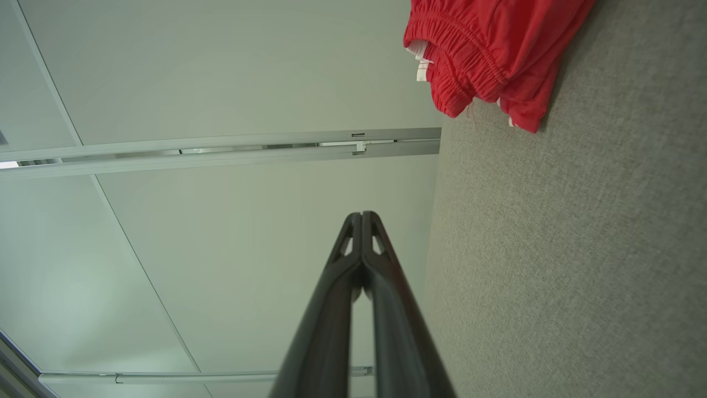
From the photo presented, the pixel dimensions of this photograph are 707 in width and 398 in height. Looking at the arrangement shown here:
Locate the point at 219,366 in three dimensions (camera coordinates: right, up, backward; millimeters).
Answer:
(-510, -642, -1008)

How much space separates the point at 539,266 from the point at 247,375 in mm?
1203

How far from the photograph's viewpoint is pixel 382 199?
0.748 metres

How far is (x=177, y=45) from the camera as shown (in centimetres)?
56.2

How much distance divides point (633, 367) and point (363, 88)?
2.034 ft

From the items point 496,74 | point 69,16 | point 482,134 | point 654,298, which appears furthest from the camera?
point 69,16

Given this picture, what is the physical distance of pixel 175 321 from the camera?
3.018 feet

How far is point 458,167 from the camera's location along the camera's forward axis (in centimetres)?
30.2

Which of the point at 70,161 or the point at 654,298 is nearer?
the point at 654,298

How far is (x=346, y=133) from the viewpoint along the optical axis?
672 millimetres

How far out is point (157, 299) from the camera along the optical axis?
87.7 cm

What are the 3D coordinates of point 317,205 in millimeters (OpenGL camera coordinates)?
(-98, -24, -753)

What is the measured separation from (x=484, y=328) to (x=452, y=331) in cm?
10.3

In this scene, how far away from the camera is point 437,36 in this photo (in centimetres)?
18.1

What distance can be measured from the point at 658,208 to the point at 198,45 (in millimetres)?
726

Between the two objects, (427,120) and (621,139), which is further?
(427,120)

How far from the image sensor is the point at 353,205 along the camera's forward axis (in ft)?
2.480
